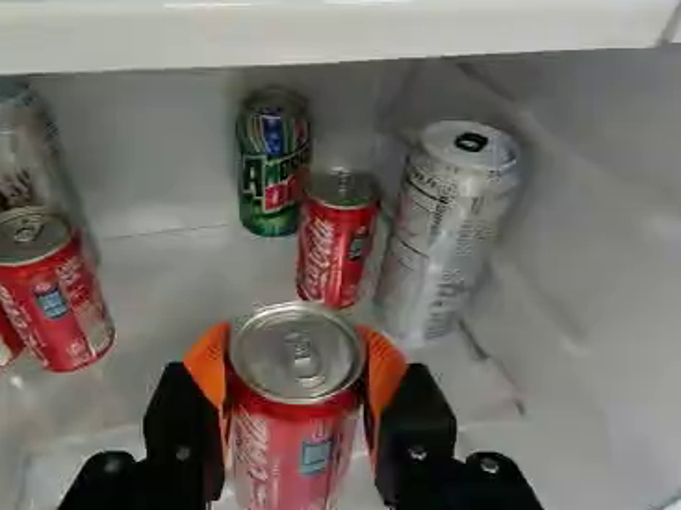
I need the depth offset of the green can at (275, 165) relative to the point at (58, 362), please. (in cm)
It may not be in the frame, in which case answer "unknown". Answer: Approximately 9.3 cm.
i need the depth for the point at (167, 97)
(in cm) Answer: Looks like 36.4 cm.
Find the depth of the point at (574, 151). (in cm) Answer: 24.2 cm.
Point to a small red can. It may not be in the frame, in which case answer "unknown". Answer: (336, 243)
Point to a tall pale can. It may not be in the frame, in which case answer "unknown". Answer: (446, 234)
